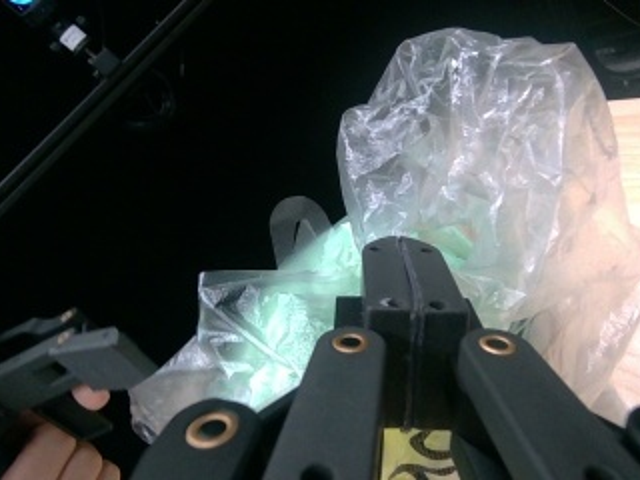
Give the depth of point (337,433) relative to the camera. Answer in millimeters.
Approx. 53 millimeters
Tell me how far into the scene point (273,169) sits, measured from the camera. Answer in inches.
Approx. 40.5 inches
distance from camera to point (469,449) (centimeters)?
Approx. 7.1 centimeters
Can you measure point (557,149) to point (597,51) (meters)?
Approx. 1.552 meters
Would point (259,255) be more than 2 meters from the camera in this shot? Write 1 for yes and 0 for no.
0
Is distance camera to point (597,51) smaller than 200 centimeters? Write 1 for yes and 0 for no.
1
